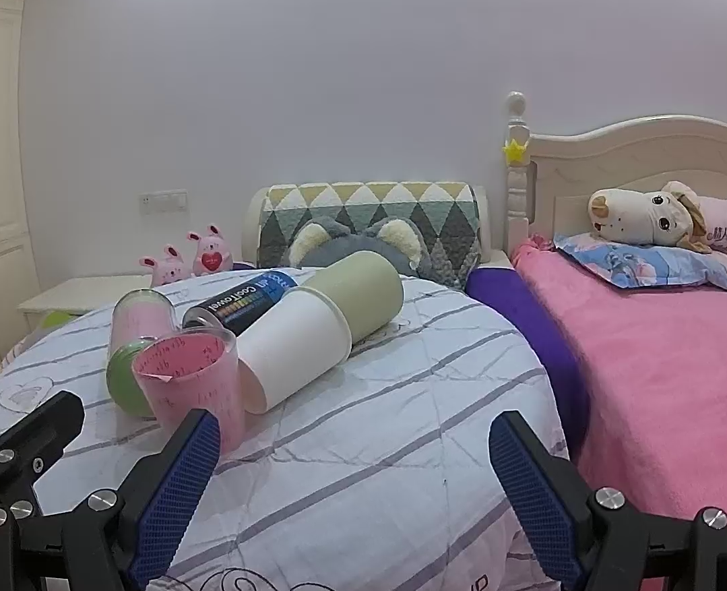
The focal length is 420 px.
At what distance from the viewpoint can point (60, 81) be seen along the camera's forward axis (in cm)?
133.5

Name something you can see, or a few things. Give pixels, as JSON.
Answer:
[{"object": "pink bed", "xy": [715, 384]}]

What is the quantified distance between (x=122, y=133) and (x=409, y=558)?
1765 mm

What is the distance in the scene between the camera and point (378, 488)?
0.21 metres

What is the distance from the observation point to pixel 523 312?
2.676ft

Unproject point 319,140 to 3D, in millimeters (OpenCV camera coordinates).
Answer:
(-144, -518, 1320)

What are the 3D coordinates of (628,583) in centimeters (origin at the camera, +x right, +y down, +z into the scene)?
(4.6, 4.9, 4.7)

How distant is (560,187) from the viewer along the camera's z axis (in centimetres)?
122.0

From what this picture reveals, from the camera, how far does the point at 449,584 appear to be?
6.52 inches

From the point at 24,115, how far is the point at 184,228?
3.879ft

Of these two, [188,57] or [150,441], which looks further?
[188,57]

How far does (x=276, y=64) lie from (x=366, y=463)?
137.9cm

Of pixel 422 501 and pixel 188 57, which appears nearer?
pixel 422 501

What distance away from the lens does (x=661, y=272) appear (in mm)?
882

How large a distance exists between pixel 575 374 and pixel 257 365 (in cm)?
56.5

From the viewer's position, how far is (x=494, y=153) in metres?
1.25

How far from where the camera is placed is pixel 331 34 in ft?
3.88

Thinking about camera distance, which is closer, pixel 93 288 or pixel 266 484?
pixel 266 484
